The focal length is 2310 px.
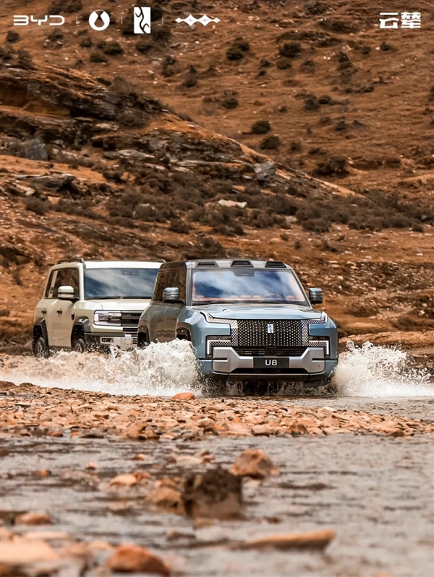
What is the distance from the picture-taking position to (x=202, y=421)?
19.8 meters

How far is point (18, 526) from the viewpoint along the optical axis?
1041 centimetres

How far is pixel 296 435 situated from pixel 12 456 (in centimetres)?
394

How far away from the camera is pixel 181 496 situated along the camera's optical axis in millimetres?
11539

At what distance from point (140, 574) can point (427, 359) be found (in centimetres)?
3824

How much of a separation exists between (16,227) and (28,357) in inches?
1166

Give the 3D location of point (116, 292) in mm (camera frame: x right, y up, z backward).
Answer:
(-1665, -60, -38312)

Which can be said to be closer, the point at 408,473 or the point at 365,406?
the point at 408,473

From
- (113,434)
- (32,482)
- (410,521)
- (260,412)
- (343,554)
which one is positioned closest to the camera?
(343,554)

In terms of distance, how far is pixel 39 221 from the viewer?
74.4 meters

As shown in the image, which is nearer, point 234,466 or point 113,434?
point 234,466

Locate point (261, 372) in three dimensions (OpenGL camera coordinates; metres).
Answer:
(0.57, -1.08, -29.70)

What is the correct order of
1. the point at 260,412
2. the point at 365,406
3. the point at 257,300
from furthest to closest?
the point at 257,300 → the point at 365,406 → the point at 260,412

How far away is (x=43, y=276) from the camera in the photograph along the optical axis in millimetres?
65562

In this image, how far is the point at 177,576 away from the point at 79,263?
30643 mm

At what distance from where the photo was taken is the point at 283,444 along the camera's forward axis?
17.7 metres

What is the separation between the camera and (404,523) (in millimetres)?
10719

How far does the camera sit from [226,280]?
32062 millimetres

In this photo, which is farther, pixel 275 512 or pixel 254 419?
pixel 254 419

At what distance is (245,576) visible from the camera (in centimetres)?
824

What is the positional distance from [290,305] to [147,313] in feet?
10.5

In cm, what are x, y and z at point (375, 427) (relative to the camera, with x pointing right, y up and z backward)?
(137, -121, -1994)

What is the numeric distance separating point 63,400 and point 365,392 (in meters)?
6.60
